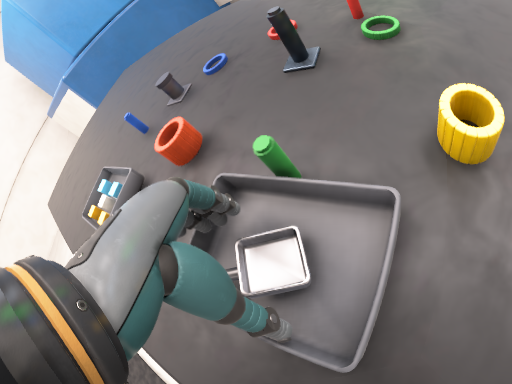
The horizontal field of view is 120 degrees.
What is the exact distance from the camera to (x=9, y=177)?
9.043 feet

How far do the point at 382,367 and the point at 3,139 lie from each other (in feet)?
17.307

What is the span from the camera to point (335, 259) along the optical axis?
0.182m

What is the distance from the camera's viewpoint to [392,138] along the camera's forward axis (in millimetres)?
203

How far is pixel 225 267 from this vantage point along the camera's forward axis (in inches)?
9.21

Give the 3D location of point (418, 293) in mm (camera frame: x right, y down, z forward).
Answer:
(119, 74, 140)

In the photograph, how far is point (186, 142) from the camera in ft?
1.101

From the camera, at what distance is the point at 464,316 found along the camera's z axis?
0.112 metres

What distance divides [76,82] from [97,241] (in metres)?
2.650

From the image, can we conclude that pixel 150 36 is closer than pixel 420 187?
No

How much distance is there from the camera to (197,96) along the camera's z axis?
45.0 centimetres

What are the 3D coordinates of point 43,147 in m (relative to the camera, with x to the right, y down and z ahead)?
(-3.951, -0.827, 3.267)

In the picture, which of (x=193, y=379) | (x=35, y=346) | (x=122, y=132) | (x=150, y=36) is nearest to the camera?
(x=35, y=346)

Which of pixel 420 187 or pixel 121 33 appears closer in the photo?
pixel 420 187

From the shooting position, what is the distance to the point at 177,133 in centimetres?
32.5

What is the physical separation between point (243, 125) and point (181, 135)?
0.290 ft

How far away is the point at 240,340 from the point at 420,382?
0.518 ft

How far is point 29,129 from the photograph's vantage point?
2.977 m

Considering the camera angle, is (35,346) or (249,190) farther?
(249,190)

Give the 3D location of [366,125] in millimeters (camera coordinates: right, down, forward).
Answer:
(112, -68, 224)

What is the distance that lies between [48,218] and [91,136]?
4.172 metres

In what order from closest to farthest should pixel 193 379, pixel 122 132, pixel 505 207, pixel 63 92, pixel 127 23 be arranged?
pixel 505 207
pixel 193 379
pixel 122 132
pixel 63 92
pixel 127 23

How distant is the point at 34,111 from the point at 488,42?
5.367 meters
